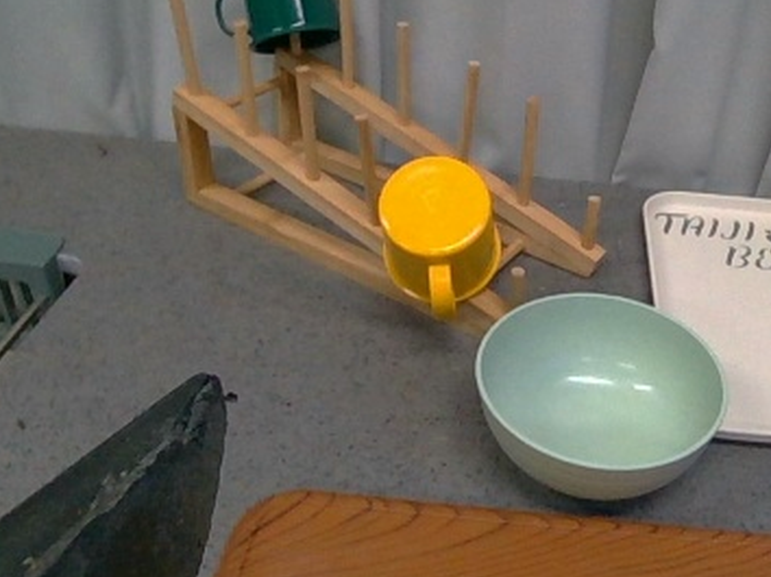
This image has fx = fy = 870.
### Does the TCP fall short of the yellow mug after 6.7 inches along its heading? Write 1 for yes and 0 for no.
1

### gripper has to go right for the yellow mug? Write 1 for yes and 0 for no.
0

